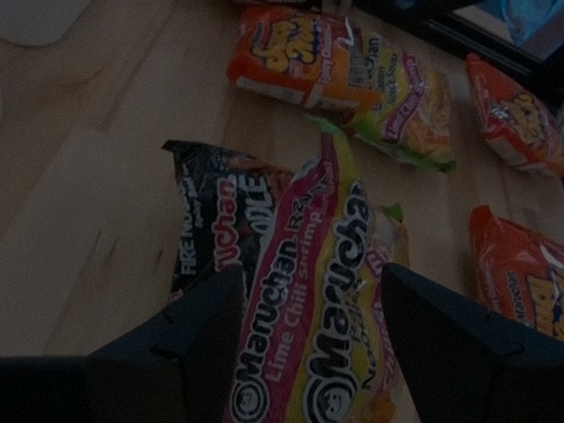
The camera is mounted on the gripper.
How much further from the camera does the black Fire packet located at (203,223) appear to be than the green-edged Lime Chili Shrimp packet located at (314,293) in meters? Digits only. 0.069
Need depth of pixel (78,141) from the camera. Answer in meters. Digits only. 0.249
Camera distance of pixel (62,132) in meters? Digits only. 0.248
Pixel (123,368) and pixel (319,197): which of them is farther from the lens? pixel (319,197)
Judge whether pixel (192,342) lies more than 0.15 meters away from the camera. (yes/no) no
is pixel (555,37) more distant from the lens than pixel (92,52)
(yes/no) yes
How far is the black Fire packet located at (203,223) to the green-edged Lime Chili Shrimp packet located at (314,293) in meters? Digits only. 0.090
